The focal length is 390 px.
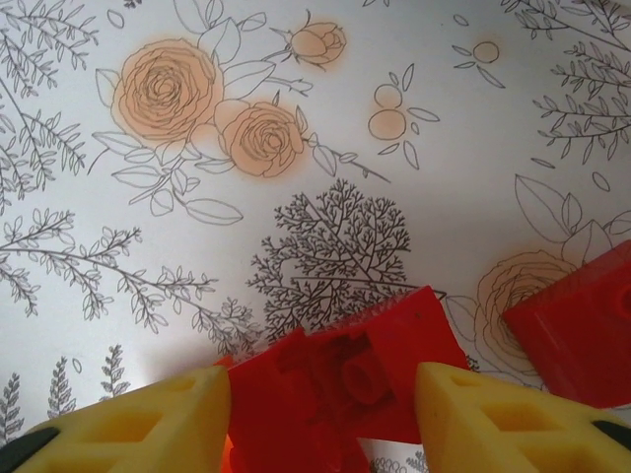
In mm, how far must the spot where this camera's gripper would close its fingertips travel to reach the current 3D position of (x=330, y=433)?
21

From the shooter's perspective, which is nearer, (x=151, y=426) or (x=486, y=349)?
(x=151, y=426)

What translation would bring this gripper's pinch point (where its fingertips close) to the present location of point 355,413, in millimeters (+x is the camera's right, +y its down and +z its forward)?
(9, 12, 11)

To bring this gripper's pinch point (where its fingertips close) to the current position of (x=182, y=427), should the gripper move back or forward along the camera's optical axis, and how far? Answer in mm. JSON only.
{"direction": "back", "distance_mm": 28}

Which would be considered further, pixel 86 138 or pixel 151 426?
pixel 86 138

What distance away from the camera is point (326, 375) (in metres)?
0.106

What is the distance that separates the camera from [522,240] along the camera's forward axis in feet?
0.406

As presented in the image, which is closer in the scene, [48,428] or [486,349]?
[48,428]

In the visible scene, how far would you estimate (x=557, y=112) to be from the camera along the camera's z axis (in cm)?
12.7

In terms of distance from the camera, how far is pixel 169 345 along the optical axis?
129 mm

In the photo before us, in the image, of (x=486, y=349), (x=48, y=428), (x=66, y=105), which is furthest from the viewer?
(x=66, y=105)

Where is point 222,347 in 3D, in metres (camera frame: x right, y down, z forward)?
(-0.032, 0.037, 0.128)

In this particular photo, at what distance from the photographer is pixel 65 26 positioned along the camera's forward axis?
5.70 inches

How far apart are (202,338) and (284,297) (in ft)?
0.101

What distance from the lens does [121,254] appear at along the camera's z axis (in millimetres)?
134

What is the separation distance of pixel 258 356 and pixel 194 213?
5.8 cm

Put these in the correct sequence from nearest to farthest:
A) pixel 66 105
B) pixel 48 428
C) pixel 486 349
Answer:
pixel 48 428
pixel 486 349
pixel 66 105

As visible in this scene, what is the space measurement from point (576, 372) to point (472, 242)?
0.046m

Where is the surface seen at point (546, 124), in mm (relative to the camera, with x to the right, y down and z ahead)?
(76, -37, 127)

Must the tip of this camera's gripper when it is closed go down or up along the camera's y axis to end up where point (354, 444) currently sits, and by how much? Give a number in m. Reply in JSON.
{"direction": "down", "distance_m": 0.022}

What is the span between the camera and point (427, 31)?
133mm

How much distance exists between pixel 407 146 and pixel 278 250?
0.056 meters

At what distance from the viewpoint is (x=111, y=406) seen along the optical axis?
0.233 ft

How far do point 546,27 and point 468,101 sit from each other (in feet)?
0.123

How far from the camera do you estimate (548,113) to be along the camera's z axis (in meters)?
0.127

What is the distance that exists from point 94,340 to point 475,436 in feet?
0.407

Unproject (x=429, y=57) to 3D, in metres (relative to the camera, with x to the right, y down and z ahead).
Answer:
(0.038, -0.062, 0.132)
